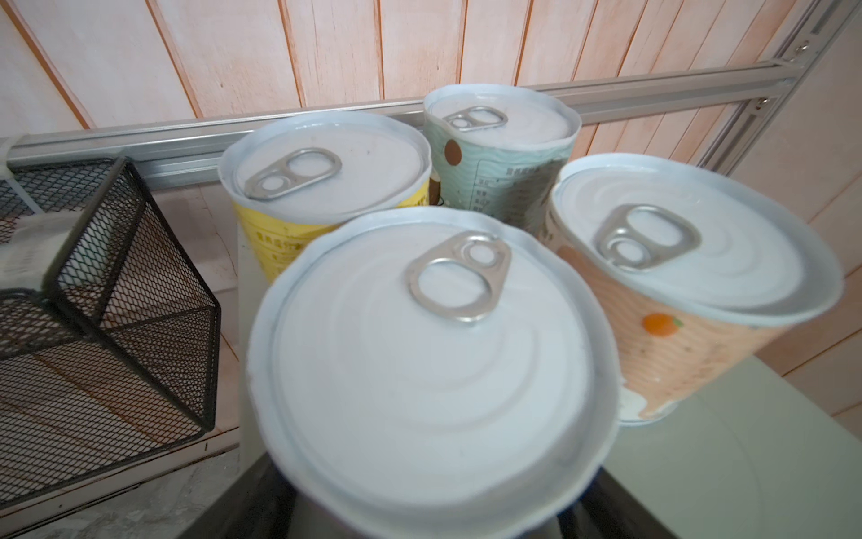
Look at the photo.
Camera frame vertical offset sign from the tool axis for the pull-tab tin at (462, 249): up
Camera frame vertical offset sign from the tool axis for the green-labelled can: up
measured depth of the pull-tab tin at (462, 249): 8.0cm
the green-labelled can approach-axis distance ahead of gripper: 8.6cm
gripper lateral delta to the pull-tab tin at (462, 249): right 1.2cm
hand lateral shift for the green-labelled can: right 3.7cm
